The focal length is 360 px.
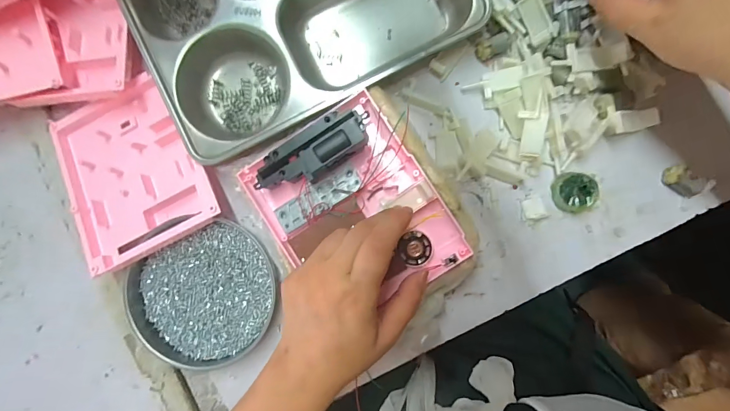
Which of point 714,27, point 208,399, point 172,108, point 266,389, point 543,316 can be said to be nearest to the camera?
point 714,27

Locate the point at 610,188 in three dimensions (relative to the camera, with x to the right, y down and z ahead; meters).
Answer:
(0.219, -0.015, 0.320)

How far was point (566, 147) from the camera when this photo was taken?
31.7 cm

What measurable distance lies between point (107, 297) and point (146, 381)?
8.8 cm

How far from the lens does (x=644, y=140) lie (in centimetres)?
32.0

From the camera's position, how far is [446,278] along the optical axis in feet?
0.97

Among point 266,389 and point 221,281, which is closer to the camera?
point 266,389

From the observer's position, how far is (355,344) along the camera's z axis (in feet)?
0.81

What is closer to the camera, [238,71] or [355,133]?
[355,133]

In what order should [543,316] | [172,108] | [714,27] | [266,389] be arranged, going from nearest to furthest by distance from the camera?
[714,27] → [266,389] → [172,108] → [543,316]

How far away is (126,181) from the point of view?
336mm

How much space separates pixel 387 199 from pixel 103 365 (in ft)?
1.04

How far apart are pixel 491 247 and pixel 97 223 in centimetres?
36.1

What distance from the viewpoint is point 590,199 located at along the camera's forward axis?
0.30 metres

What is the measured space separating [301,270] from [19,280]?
0.31 m

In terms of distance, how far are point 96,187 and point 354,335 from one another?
0.931ft

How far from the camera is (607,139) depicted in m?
0.32

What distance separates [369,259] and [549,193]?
0.616ft

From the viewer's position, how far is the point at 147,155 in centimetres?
33.7

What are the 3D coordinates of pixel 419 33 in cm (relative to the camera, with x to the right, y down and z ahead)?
(5.1, -16.0, 33.4)

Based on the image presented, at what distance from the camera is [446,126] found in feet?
1.07

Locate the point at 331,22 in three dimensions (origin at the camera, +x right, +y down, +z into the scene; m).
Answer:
(-0.031, -0.171, 0.336)

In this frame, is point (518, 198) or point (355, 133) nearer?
point (355, 133)
